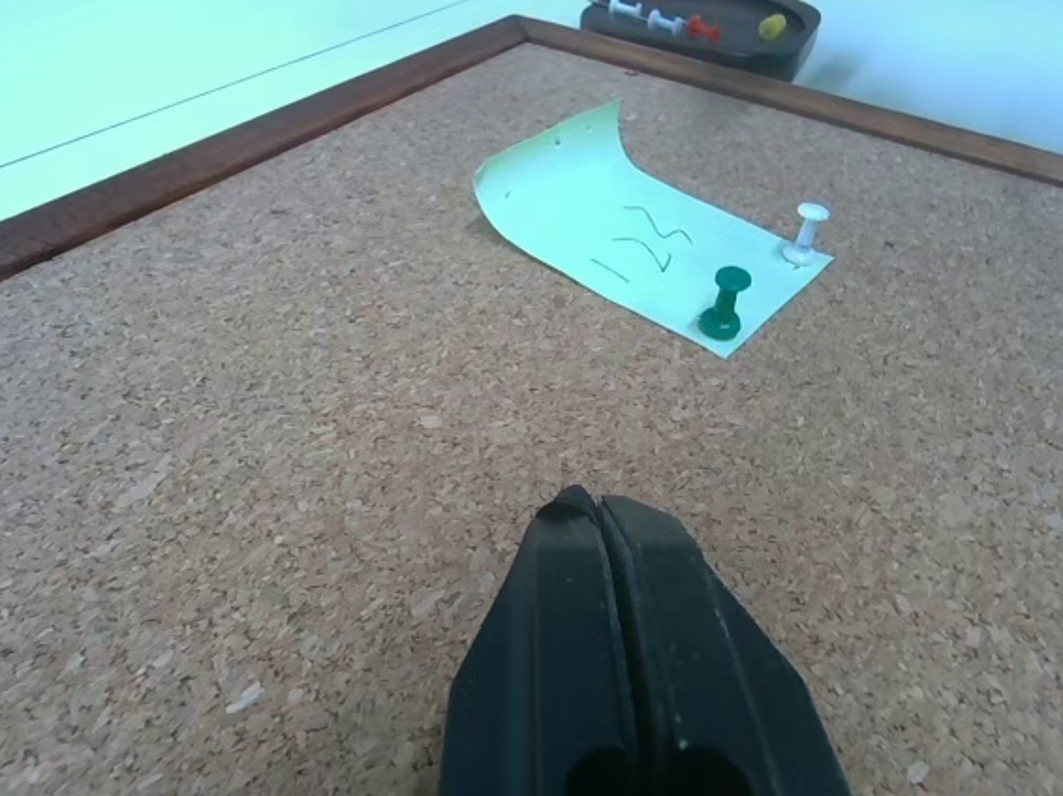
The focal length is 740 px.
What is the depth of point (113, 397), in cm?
12.8
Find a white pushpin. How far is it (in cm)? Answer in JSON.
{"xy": [806, 231], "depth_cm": 16.5}
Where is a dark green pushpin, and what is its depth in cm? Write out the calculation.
Pixel: (725, 303)
Endpoints: (716, 338), (732, 267)
Apparent size = √((732 - 716)² + (338 - 267)²) = 73 px
Physical size ≈ 1.4 cm
Distance = focal length × physical size / apparent size = 740 × 1.4 / 73 = 14.2 cm
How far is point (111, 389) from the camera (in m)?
0.129
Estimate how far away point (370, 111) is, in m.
0.222
